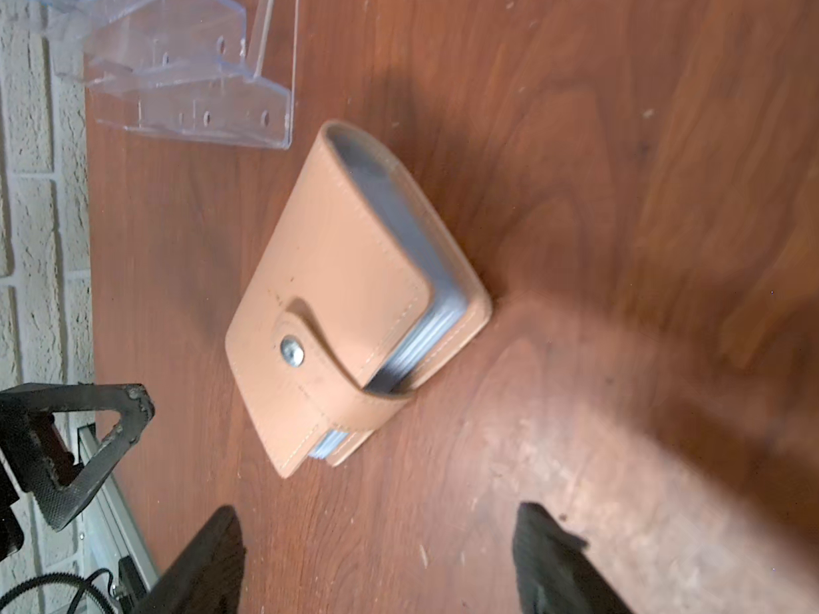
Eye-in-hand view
Question: What three-part shift, in the hand's frame, reaches the card holder at column 338, row 293?
Answer: left 1.4 centimetres, up 2.5 centimetres, forward 5.4 centimetres

